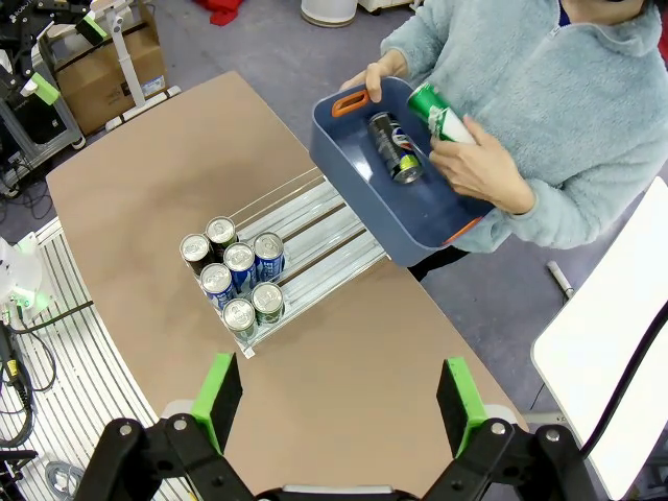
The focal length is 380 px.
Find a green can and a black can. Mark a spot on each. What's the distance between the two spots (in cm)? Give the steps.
Green can: pixel (428, 104), depth ≈ 58.3 cm
Black can: pixel (392, 145), depth ≈ 61.2 cm
Gap across the image ≈ 9.0 cm
Depth gap = 61.2 - 58.3 = 2.9 cm
Straight-line distance = √(gap across the image² + depth gap²) = √(9.0² + 2.9²) = 9.5 cm
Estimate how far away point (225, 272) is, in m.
0.59
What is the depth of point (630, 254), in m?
0.95
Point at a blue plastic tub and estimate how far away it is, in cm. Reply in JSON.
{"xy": [415, 218], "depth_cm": 64.1}
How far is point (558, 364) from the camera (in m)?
0.79
